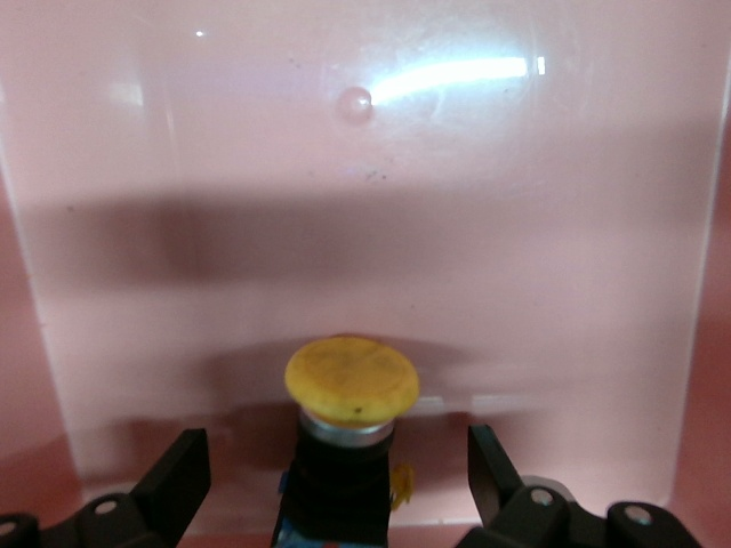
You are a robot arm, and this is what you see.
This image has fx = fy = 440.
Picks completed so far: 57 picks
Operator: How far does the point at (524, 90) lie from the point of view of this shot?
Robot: 12.6 cm
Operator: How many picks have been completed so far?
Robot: 57 picks
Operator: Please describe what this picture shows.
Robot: The picture shows a glossy pink container viewed from above, with a round yellow pad on a black shaft between two black gripper fingers.
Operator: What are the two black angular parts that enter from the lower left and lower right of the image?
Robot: Gripper fingers
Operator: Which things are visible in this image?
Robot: A pink container, a round yellow pad with a silver ring on a black shaft, and two black gripper fingers are visible.
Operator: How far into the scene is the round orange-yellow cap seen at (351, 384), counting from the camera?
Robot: 12.6 cm
